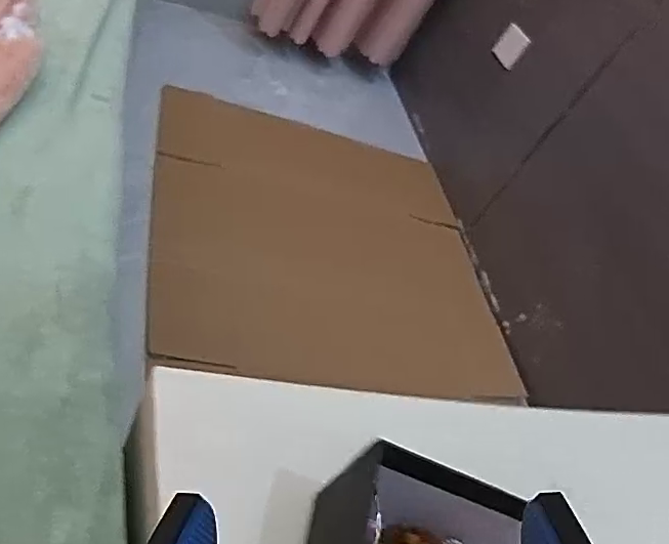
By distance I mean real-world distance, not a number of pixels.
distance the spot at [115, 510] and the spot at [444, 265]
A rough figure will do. 108 cm
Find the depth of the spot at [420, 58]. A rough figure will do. 165 cm
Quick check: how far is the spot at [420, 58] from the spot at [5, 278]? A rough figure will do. 154 cm
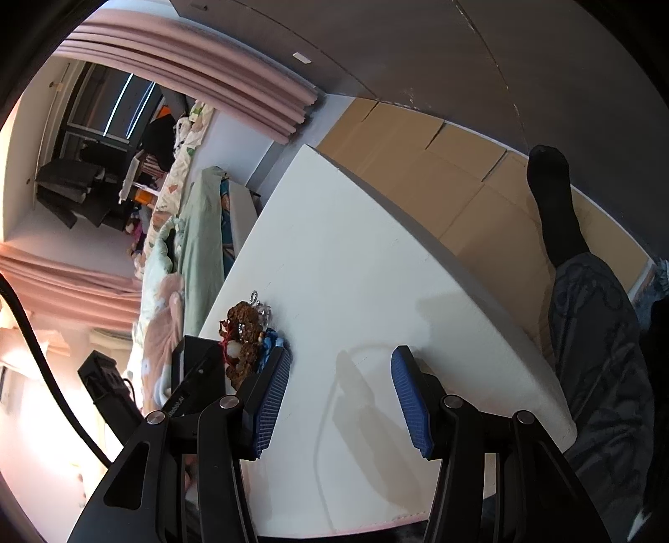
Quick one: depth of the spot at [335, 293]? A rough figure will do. 18 cm
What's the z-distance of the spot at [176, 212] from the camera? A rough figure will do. 150 cm
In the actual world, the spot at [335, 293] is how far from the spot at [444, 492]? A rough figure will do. 15 cm
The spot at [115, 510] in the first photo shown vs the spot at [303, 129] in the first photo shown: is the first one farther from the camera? no
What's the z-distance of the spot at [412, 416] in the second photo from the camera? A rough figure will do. 8 cm
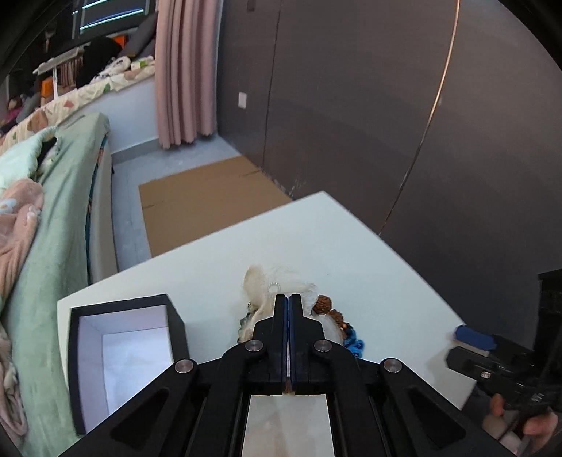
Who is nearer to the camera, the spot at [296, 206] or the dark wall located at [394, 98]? the spot at [296, 206]
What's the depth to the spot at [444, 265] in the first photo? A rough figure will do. 126 cm
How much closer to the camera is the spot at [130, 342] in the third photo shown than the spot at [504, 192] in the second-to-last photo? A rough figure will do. 33 cm
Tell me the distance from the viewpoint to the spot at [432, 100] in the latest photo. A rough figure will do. 40 cm
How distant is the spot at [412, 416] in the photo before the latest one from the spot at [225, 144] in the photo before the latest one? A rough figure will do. 178 cm
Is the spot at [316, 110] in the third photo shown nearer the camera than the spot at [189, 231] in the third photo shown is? yes
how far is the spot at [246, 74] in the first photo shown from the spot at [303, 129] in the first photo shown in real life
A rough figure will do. 22 cm
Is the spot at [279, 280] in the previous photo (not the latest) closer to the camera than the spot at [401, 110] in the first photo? yes
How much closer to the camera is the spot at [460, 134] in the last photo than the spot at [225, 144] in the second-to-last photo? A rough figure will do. 99 cm
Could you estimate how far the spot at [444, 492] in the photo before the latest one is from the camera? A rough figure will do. 4 cm
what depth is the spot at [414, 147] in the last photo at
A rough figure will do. 50 cm
